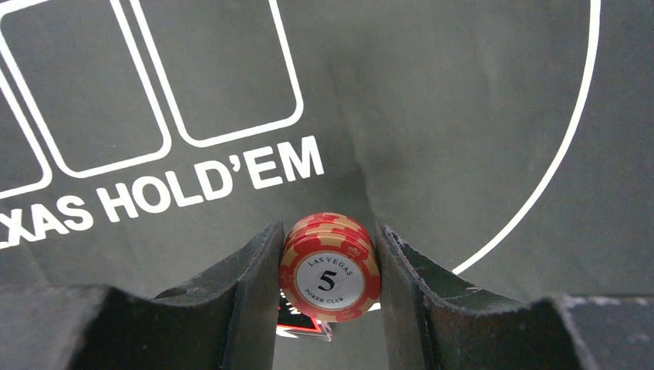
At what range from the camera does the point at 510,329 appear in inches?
1.72

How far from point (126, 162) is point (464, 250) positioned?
0.207 metres

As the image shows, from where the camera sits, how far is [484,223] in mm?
196

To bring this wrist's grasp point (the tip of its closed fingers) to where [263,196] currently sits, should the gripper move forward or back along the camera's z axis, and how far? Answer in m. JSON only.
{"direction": "forward", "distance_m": 0.049}

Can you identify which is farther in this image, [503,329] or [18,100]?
[18,100]

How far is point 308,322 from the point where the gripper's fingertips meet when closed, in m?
0.088

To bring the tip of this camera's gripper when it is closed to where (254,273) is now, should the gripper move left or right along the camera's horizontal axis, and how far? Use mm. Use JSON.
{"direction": "left", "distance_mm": 19}

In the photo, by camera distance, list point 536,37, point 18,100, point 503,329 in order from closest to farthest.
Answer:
point 503,329 < point 536,37 < point 18,100

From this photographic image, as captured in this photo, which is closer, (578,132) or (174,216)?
(578,132)

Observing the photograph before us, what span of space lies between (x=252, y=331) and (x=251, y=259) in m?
0.021

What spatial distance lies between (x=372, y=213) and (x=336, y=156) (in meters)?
0.040

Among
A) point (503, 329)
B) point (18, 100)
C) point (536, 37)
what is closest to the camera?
point (503, 329)

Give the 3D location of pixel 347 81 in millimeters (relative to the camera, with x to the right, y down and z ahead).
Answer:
(7, -57, 176)

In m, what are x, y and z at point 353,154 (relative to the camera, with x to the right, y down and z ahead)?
(0.011, -0.020, 0.187)

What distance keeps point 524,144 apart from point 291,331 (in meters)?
0.179

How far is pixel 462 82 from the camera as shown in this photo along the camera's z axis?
0.571 ft

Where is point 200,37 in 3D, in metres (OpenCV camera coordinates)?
(-0.069, -0.079, 0.173)

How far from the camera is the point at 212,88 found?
0.180 meters

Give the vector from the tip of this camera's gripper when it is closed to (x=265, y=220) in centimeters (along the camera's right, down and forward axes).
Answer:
(-3.9, -0.7, 5.3)

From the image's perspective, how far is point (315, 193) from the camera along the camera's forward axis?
0.195 meters

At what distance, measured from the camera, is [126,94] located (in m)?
0.183

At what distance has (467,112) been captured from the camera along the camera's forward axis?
17.8 cm

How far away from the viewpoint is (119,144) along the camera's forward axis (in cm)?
19.1

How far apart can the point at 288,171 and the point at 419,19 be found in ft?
0.343

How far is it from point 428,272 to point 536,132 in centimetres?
13.3

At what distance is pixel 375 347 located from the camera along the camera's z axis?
22.5 cm

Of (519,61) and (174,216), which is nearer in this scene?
(519,61)
